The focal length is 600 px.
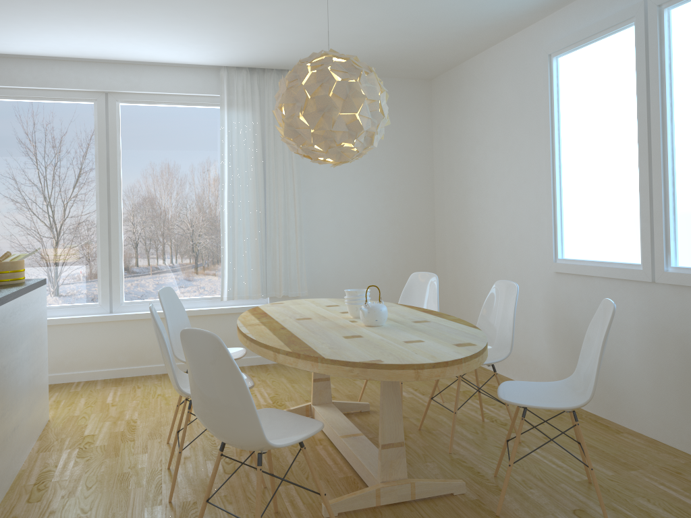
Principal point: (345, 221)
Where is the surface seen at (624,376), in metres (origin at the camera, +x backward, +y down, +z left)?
(-3.60, 0.93, -1.68)

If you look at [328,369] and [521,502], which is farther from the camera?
[521,502]

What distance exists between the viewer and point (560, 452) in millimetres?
3233

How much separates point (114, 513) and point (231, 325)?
2.77 metres

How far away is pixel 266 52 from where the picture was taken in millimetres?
4950

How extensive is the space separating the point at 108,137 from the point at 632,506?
15.3 feet

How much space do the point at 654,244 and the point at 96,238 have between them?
4271 mm

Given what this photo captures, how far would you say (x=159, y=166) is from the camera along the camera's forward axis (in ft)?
17.5

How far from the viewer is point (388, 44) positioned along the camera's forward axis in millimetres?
4809

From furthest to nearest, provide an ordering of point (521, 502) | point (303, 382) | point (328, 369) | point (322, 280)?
point (322, 280) > point (303, 382) > point (521, 502) > point (328, 369)

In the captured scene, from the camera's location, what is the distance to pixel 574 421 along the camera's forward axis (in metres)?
2.80

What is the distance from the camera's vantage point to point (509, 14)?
13.7 ft

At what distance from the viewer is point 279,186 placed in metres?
5.48

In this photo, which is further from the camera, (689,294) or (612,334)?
(612,334)

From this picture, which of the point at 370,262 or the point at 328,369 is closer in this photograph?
the point at 328,369

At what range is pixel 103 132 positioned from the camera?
5157mm

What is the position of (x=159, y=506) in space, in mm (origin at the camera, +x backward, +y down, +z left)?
(-2707, 1295, 843)

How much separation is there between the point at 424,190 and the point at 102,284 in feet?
10.2

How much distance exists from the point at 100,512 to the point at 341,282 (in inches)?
130

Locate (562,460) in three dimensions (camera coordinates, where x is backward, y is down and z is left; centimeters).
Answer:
(-312, 125, -113)

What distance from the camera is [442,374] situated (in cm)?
228

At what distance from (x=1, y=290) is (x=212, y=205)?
2374mm

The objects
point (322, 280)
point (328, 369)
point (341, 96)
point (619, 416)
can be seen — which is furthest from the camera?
point (322, 280)
